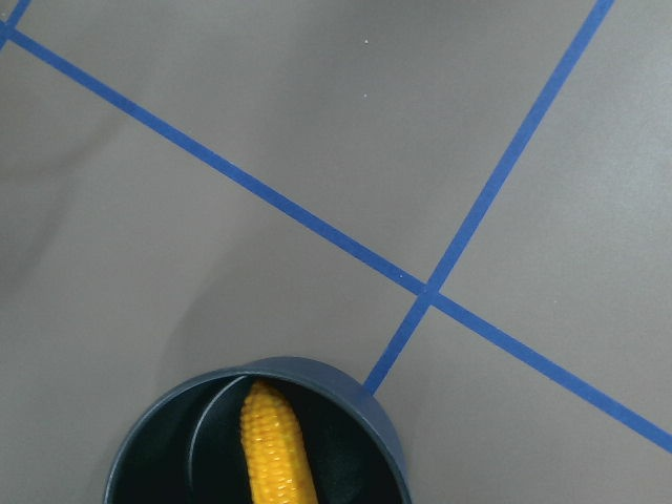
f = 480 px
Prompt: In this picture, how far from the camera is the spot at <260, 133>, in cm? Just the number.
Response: 36

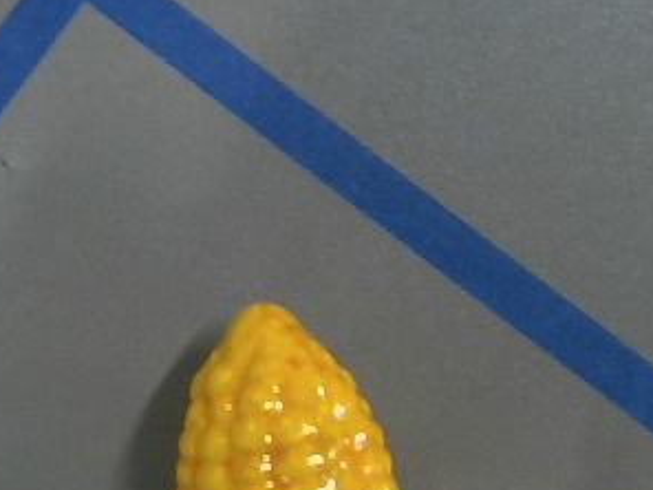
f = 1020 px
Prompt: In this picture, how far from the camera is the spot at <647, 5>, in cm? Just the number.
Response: 19

